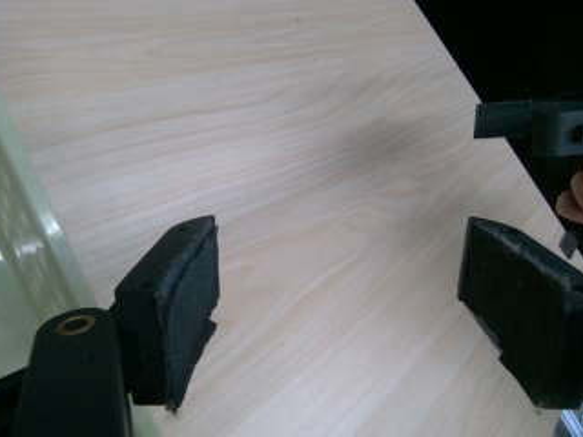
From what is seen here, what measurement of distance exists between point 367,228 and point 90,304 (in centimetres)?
22.8

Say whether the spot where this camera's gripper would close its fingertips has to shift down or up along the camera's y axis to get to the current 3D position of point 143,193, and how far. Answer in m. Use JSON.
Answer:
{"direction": "up", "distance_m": 0.022}

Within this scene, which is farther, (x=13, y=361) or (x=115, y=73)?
(x=115, y=73)

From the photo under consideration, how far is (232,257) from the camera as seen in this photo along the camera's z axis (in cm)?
24.7

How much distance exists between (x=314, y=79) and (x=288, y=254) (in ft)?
0.564

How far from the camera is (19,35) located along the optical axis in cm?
23.3

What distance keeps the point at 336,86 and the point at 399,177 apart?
0.103 metres

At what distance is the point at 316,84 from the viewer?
0.351m

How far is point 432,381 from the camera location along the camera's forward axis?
0.947 feet

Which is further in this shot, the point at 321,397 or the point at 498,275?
the point at 321,397

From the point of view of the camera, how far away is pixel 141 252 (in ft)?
0.723

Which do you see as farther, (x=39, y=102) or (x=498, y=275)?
(x=39, y=102)

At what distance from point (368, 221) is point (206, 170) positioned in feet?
0.446

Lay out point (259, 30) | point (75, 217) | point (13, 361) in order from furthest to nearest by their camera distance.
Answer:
point (259, 30), point (75, 217), point (13, 361)

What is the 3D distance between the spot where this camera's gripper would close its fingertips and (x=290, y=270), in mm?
154

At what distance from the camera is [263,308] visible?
244 millimetres

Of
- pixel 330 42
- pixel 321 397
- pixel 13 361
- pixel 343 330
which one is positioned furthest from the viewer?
pixel 330 42

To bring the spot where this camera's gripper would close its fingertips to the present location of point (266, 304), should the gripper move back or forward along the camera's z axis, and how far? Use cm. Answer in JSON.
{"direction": "forward", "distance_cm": 13.3}

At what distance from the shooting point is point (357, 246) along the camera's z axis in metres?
0.303

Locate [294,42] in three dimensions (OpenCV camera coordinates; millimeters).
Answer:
(3, -160, 359)

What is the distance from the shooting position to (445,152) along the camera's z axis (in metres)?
0.418

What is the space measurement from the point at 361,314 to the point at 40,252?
8.07 inches

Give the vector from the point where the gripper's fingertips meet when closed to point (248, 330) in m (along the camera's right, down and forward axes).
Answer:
(-0.039, 0.058, 0.121)

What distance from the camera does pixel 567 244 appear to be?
1.561 feet

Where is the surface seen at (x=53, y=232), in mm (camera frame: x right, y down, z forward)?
(-75, 4, 127)

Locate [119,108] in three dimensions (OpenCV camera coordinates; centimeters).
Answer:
(-10.6, -6.8, 24.7)

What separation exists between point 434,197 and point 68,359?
14.31 inches
